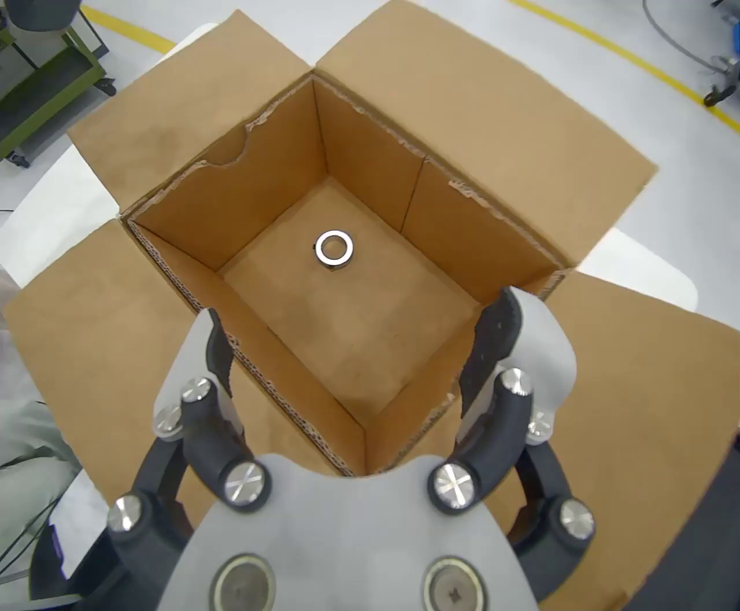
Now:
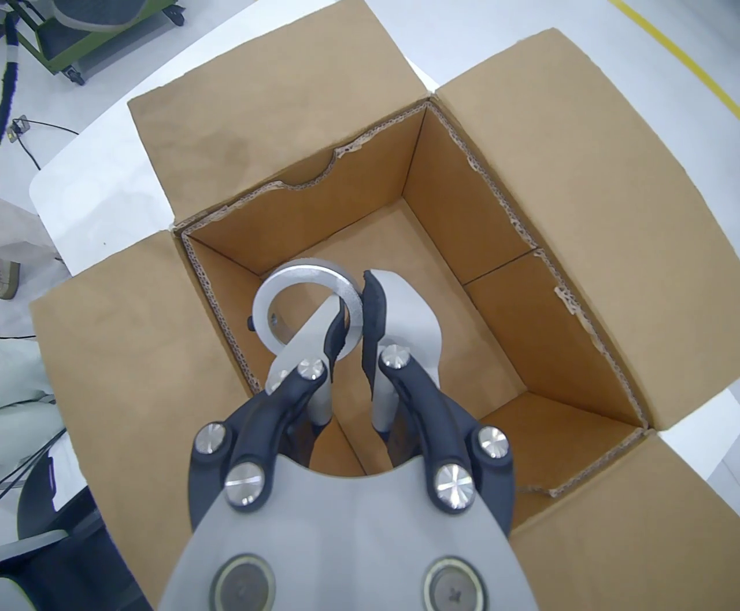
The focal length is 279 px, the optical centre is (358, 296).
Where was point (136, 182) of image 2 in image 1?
[90, 218]
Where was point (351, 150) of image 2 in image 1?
[259, 123]
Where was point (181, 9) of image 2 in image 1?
[111, 80]
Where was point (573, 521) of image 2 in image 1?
hidden
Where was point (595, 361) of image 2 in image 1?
[501, 232]
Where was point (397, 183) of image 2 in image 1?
[319, 158]
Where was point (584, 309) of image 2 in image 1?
[476, 190]
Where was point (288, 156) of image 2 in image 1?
[209, 136]
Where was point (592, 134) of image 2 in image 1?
[444, 62]
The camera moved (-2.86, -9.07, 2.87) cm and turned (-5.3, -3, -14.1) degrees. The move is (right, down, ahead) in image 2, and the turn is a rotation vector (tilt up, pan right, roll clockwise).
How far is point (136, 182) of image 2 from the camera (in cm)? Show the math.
Same point in image 1: (90, 218)
Lens distortion: too large to triangulate
Estimated depth ≈ 38.4 cm
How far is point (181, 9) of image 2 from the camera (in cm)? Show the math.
Same point in image 1: (111, 80)
Lens distortion: too large to triangulate
Estimated depth ≈ 106.1 cm
